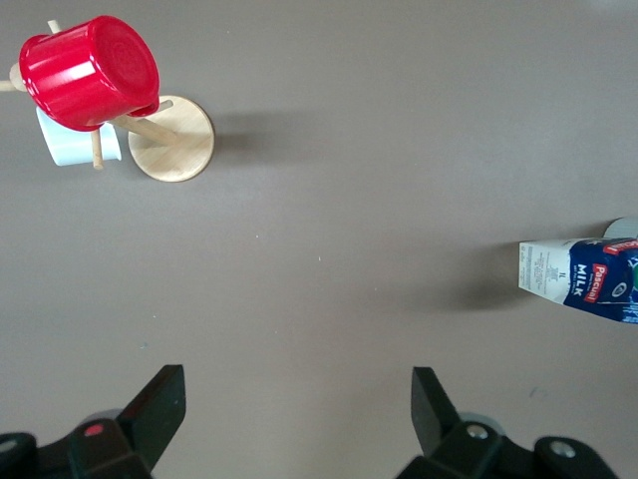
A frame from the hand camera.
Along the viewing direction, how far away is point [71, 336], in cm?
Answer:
60.9 centimeters.
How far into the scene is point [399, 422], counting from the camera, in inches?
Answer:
24.5 inches.
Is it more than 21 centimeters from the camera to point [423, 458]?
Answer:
No.
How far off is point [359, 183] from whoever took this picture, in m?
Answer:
0.582 meters.
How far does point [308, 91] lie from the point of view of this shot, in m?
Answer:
0.567 meters.
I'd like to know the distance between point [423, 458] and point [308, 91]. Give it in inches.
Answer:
21.8 inches.
